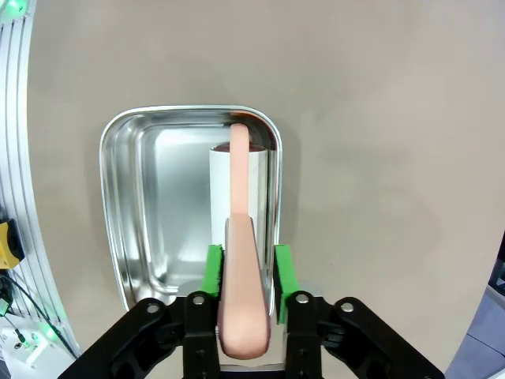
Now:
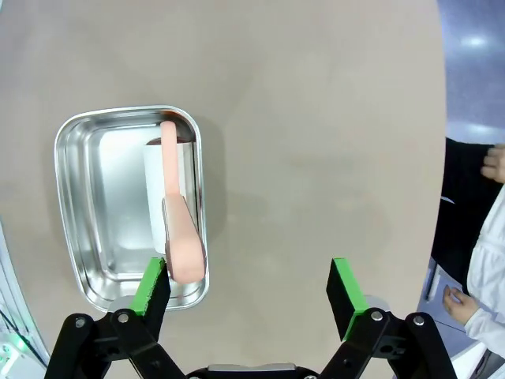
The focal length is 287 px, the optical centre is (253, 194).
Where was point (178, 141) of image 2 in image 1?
[251, 149]
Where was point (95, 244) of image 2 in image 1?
[144, 252]
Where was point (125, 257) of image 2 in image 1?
[178, 269]
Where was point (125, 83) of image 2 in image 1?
[188, 72]
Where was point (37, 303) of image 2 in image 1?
[73, 305]
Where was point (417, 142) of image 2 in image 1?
[494, 161]
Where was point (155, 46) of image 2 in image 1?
[224, 32]
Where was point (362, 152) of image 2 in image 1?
[442, 169]
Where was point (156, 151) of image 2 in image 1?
[223, 160]
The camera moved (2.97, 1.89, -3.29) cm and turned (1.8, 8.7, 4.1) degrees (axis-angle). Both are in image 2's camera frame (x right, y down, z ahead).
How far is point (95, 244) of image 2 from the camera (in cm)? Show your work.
Same point in image 1: (144, 252)
Lens distortion: too large to triangulate
Depth ≈ 26.6 cm
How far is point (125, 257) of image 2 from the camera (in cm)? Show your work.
Same point in image 1: (178, 269)
Lens distortion: too large to triangulate
Depth ≈ 28.3 cm
